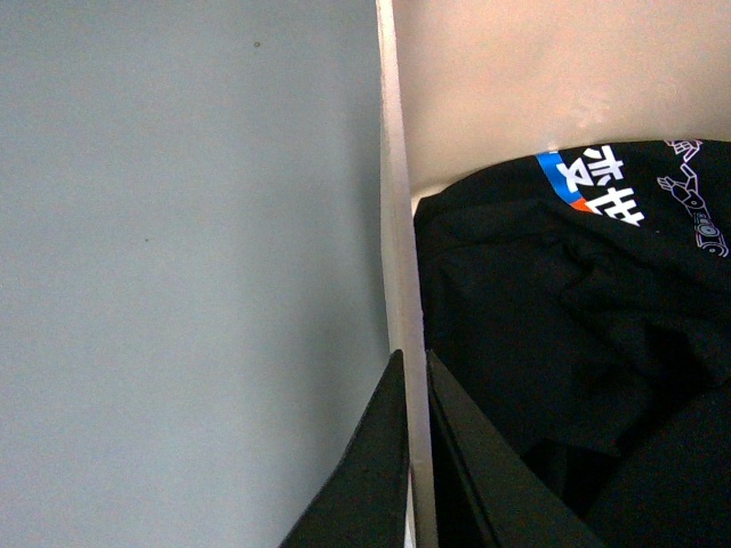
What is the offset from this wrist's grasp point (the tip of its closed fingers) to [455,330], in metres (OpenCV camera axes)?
(0.041, 0.010, 0.156)

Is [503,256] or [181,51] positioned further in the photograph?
[181,51]

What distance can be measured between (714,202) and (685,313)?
71 mm

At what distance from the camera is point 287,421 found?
0.338 metres

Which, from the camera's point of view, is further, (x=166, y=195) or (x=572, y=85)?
(x=166, y=195)

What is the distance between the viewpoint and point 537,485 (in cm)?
6.4

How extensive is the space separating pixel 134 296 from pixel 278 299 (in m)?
0.121

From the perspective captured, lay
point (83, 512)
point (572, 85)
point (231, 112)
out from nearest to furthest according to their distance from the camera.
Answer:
point (572, 85)
point (83, 512)
point (231, 112)

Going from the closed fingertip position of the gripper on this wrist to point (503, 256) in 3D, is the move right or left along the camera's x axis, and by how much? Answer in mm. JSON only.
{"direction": "right", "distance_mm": 71}

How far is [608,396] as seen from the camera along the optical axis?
0.241m

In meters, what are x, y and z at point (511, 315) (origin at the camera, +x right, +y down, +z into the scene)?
(0.084, 0.020, 0.260)

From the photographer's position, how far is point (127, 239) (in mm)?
393

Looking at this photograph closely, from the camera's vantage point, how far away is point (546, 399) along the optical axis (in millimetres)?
243

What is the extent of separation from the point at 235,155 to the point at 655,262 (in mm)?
339

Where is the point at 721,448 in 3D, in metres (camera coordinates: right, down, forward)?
(0.172, 0.081, 0.219)

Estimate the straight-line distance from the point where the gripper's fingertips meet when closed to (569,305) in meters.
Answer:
0.189

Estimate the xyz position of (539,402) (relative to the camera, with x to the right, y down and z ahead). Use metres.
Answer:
(0.093, 0.065, 0.242)

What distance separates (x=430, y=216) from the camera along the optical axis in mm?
279

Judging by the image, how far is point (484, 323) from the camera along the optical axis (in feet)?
0.850

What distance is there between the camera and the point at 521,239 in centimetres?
27.3

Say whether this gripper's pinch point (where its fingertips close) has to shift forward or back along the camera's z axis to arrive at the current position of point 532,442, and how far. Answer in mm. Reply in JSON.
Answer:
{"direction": "forward", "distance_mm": 133}

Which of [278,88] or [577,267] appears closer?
[577,267]

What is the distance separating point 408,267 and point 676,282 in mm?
243

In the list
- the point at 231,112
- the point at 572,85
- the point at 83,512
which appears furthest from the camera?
the point at 231,112

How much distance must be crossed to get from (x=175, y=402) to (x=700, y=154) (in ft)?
1.286

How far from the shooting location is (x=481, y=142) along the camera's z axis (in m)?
0.260

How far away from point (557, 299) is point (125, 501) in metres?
0.321
